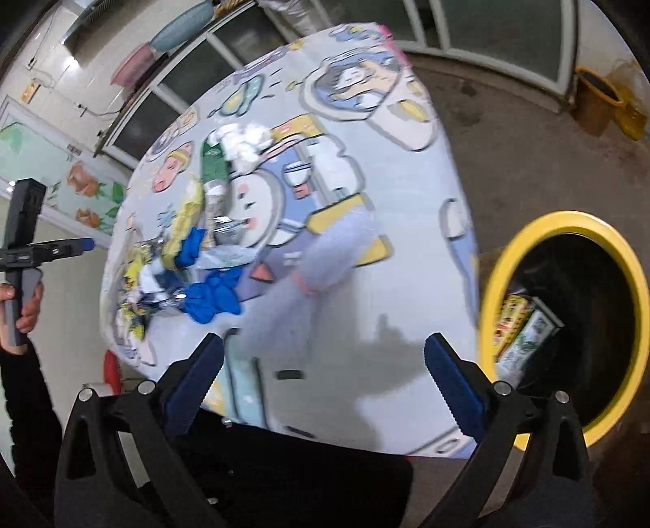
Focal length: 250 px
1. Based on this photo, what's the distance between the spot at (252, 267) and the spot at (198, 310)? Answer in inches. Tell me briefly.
The spot at (252, 267) and the spot at (198, 310) sit about 3.2 in from each other.
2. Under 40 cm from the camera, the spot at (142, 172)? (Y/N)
N
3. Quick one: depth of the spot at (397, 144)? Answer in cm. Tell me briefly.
The range from the camera to the spot at (397, 144) is 24.8 cm.
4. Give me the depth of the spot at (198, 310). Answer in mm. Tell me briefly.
The spot at (198, 310) appears at a camera distance of 255 mm.
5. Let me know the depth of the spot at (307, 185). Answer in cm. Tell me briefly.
The spot at (307, 185) is at a depth of 28.0 cm.
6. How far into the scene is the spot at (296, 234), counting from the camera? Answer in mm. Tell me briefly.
The estimated depth of the spot at (296, 234) from the camera is 262 mm.
